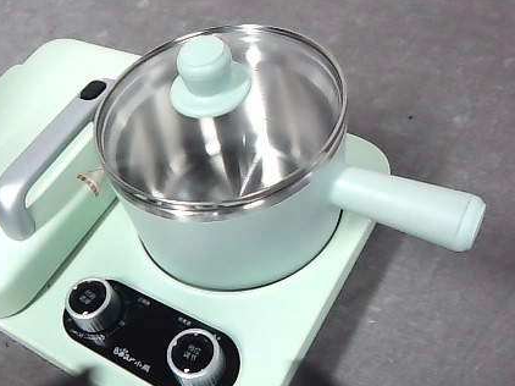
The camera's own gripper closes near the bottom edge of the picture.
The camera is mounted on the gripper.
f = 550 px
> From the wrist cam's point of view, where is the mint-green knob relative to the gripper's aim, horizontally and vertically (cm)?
Translate 1.0 centimeters to the right and 4.6 centimeters up.
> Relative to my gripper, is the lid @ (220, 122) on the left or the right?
I'd say right.
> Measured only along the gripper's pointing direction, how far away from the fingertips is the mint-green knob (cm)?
I'd say 22.0 centimeters.
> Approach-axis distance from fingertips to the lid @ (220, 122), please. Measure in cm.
Estimated 22.8 centimeters.
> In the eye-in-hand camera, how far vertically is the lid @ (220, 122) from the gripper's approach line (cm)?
2.4 centimeters up.
